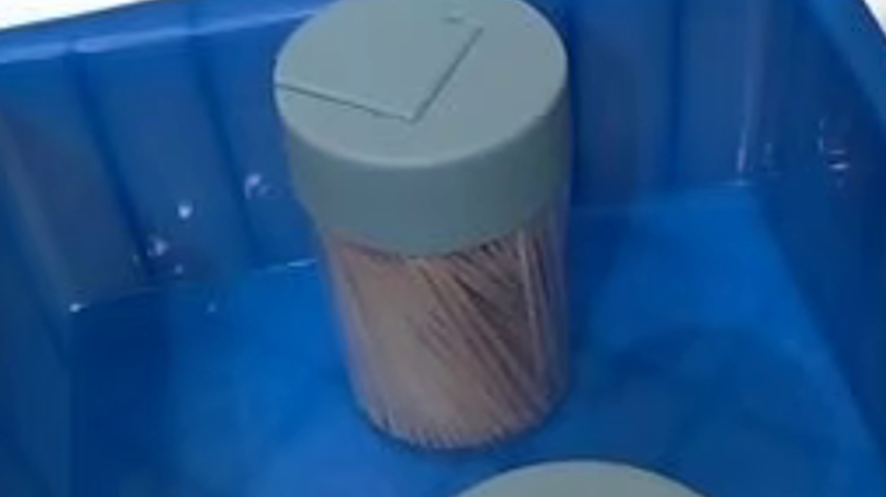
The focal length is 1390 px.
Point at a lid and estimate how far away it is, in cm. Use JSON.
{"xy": [418, 89], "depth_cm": 22.2}
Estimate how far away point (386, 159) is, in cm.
21.1
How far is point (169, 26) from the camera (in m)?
0.259
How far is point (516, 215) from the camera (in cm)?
22.6
